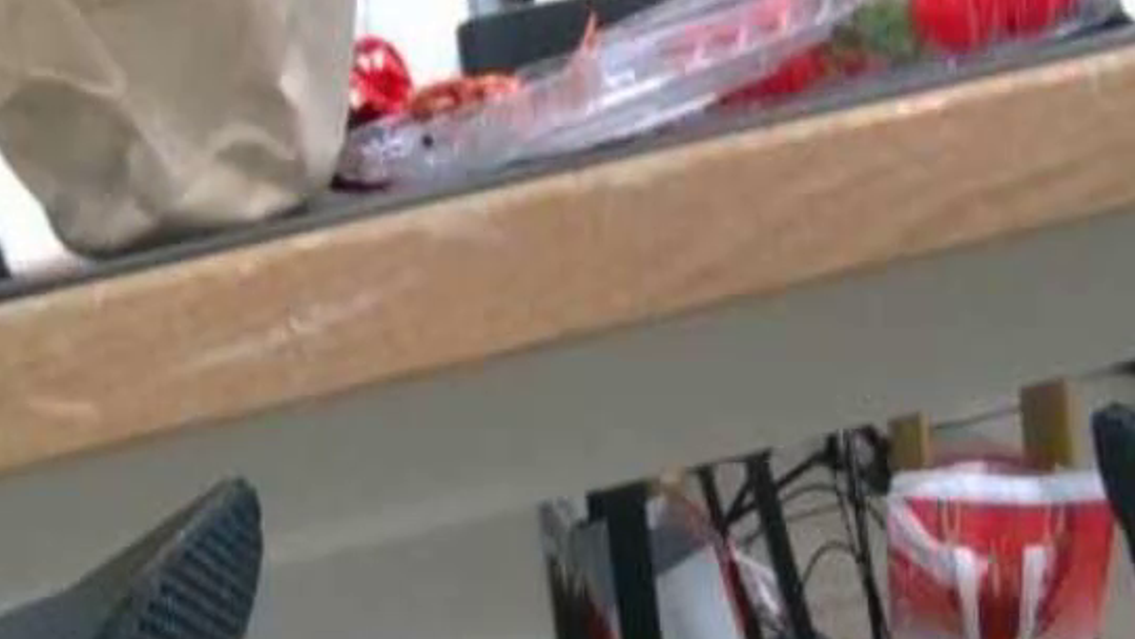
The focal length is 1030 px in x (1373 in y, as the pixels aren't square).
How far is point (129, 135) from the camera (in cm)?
22.8
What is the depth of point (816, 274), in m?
0.184
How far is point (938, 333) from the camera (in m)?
0.257
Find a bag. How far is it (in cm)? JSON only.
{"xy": [1001, 549], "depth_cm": 135.0}
